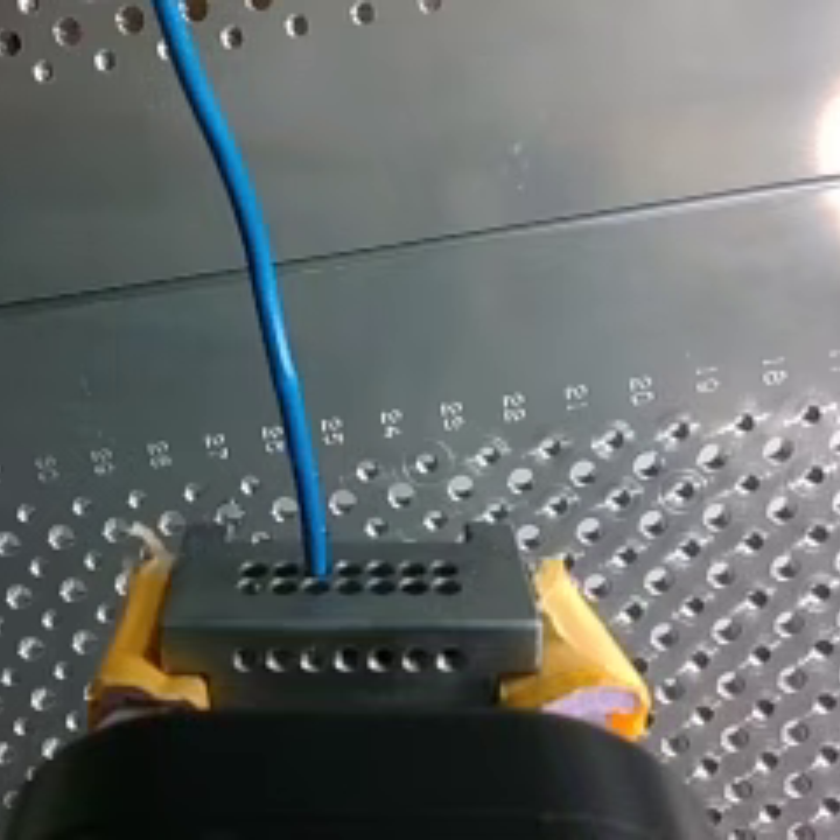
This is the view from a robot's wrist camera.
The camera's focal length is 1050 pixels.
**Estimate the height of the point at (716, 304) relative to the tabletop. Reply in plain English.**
Its height is 0.0 inches.

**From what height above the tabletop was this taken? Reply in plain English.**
The camera is at 13.3 inches.

